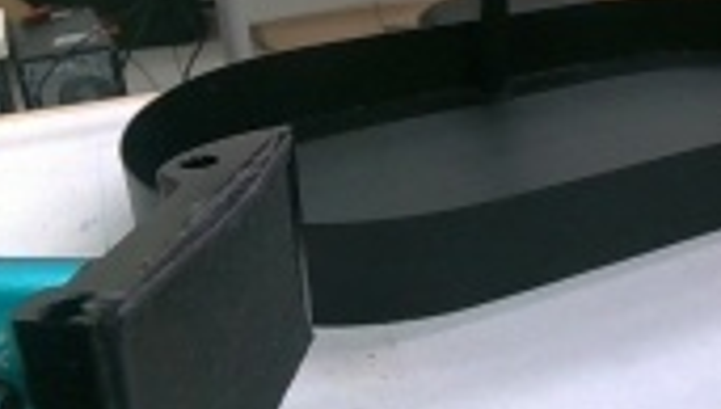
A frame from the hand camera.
[request] How much distance lies between the spot at pixel 524,280 and the spot at pixel 314,107, point to point?
A: 14.9 centimeters B: 7.2 centimeters C: 31.0 centimeters D: 3.4 centimeters
[reply] A
[request] What's the depth of the spot at pixel 314,107 in this frame?
A: 109.1 centimeters B: 63.7 centimeters C: 37.2 centimeters D: 21.7 centimeters
[reply] C
[request] Report the depth value at the spot at pixel 524,280.
A: 81.4 centimeters B: 25.0 centimeters C: 54.9 centimeters D: 37.1 centimeters
[reply] B
[request] Of the two, the spot at pixel 65,402 and the spot at pixel 592,204, which one is farther back?
A: the spot at pixel 65,402 B: the spot at pixel 592,204
[reply] B
[request] The spot at pixel 318,255 is how far from the spot at pixel 592,204?
A: 13.7 centimeters B: 2.2 centimeters C: 4.0 centimeters D: 7.4 centimeters
[reply] D
